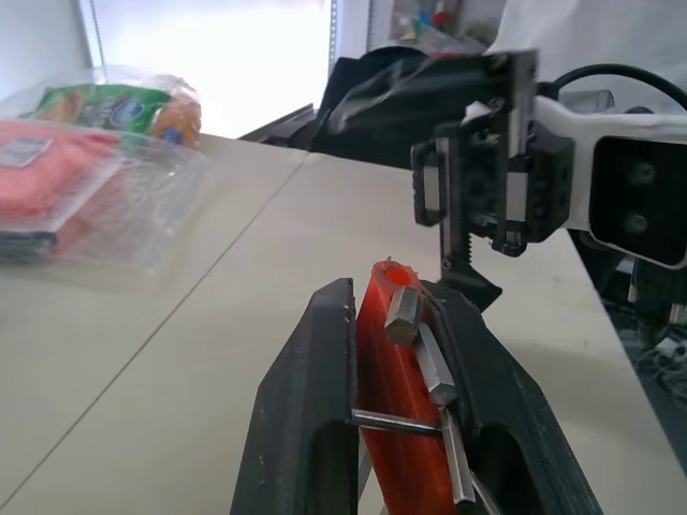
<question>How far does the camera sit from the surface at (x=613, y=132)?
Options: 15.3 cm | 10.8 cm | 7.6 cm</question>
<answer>15.3 cm</answer>
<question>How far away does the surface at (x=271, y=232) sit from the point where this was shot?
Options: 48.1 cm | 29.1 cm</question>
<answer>48.1 cm</answer>
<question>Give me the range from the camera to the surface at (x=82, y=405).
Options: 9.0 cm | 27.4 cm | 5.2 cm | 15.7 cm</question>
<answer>27.4 cm</answer>
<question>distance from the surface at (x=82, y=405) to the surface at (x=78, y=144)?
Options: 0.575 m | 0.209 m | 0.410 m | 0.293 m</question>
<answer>0.293 m</answer>
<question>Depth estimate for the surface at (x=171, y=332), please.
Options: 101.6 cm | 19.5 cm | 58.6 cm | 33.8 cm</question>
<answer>33.8 cm</answer>
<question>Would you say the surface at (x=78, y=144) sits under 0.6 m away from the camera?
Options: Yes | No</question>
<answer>Yes</answer>
